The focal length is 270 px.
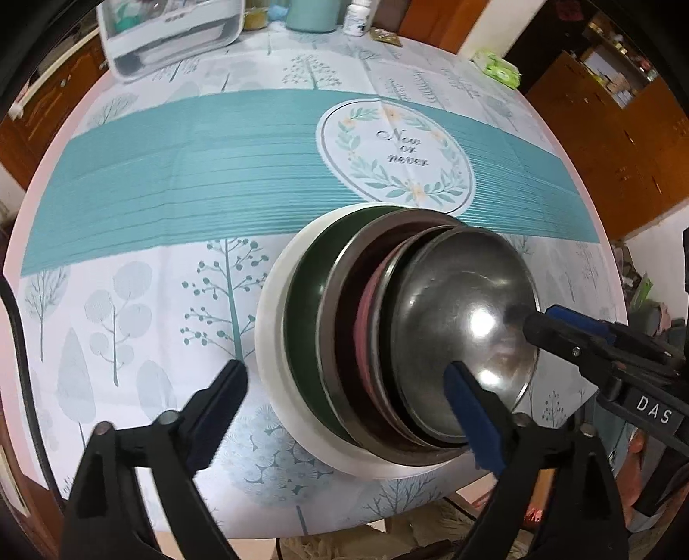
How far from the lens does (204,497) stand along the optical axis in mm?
139

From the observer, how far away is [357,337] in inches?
4.47

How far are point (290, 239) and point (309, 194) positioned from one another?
5.0 centimetres

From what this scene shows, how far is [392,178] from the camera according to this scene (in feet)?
0.834

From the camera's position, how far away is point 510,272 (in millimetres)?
129

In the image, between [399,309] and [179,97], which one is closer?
[399,309]

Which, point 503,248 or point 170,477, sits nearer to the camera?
point 170,477

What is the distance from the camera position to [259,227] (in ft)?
0.685

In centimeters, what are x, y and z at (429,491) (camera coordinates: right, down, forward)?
(7.6, 17.5, 17.5)

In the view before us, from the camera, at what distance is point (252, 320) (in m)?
0.188

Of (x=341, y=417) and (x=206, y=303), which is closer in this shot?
(x=341, y=417)

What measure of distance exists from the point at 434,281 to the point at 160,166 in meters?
0.277

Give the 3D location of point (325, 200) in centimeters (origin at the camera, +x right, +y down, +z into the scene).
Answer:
(-1.5, -8.3, 22.9)

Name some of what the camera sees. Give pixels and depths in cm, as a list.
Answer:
- table (129, 181): 19.2 cm

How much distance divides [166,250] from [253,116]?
7.21 inches

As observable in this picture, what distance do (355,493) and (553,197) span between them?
1.719 feet

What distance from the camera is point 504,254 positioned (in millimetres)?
125

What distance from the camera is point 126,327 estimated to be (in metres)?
0.162
